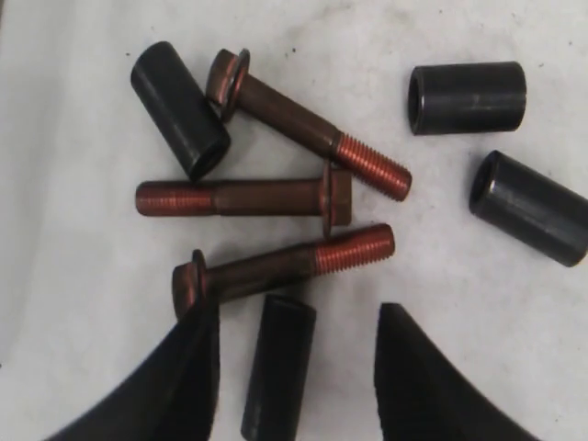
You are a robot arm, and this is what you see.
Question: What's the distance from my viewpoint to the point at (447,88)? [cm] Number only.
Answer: 14.6

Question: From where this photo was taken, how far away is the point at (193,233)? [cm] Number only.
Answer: 15.8

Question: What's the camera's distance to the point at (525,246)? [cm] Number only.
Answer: 15.8

